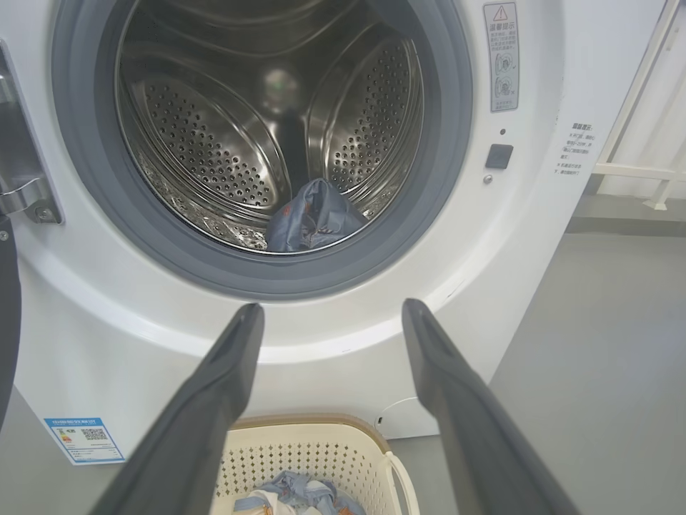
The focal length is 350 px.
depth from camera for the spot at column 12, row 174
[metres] Maybe 0.25 m.
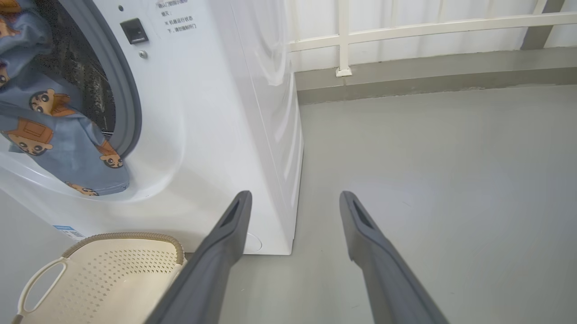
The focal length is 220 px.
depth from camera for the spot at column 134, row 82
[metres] Maybe 0.26 m.
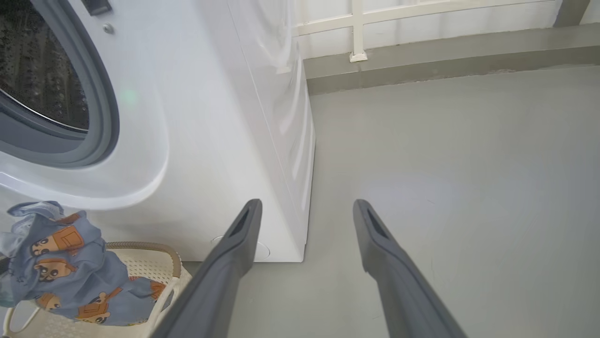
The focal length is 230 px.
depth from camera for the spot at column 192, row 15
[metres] Maybe 0.16 m.
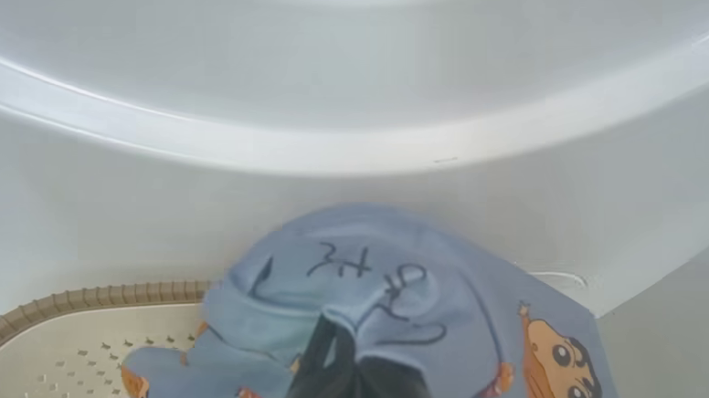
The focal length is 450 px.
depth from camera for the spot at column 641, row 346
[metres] Maybe 0.42 m.
